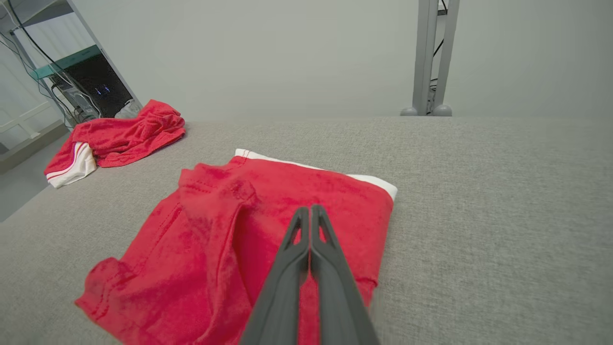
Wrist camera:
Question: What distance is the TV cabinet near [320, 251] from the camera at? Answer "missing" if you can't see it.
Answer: missing

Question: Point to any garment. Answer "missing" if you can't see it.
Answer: [268, 230]

